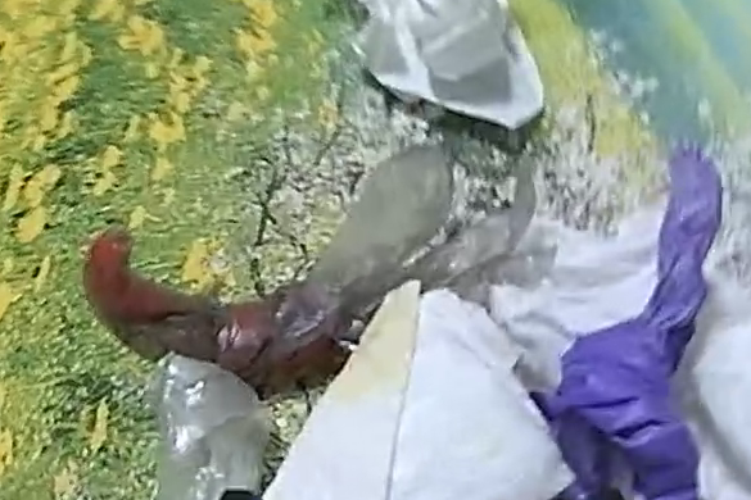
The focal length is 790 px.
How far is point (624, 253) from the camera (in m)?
0.217
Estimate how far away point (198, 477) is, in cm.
16.0
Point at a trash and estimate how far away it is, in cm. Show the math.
Pixel: (444, 42)
Endpoints: (361, 47), (508, 12)
Apparent size = √((508 - 361)² + (47 - 12)²) = 151 px
Real size ≈ 5.1 cm
Distance from the camera = focal length × real size / apparent size = 790 × 5.1 / 151 = 26.7 cm
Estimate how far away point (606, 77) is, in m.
0.262
